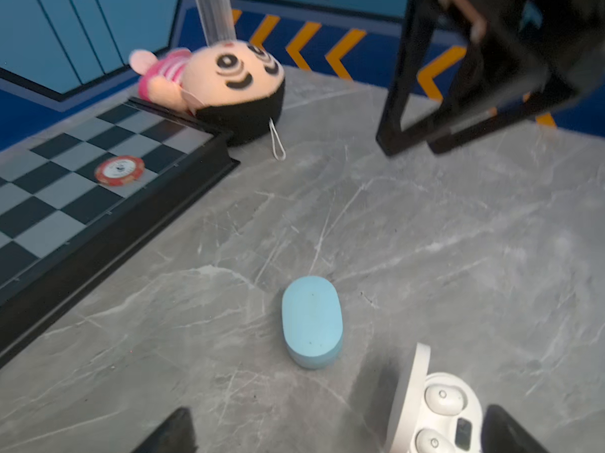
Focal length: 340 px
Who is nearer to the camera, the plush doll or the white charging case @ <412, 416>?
the white charging case
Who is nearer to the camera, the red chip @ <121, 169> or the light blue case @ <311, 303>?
the light blue case
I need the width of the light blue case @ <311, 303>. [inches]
roughly 1.5 inches
